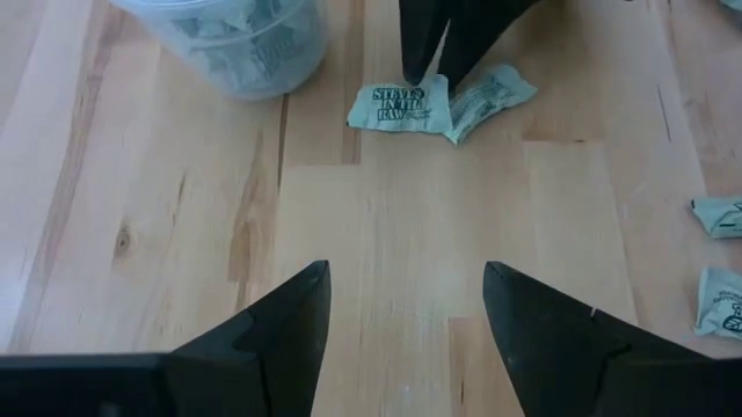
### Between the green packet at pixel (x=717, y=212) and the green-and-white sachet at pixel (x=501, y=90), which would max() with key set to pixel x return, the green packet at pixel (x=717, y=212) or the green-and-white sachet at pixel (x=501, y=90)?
the green packet

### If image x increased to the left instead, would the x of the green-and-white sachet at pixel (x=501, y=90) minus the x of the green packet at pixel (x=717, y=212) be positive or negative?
positive

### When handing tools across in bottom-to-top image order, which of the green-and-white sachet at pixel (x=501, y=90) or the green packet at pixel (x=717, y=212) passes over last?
the green-and-white sachet

